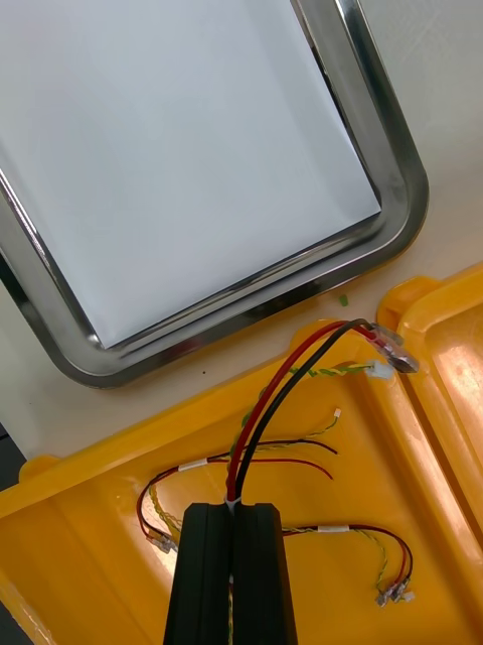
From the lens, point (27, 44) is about 244 mm away.
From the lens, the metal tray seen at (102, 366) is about 269 mm away.
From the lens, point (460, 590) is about 311 mm away.
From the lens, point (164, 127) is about 248 mm away.
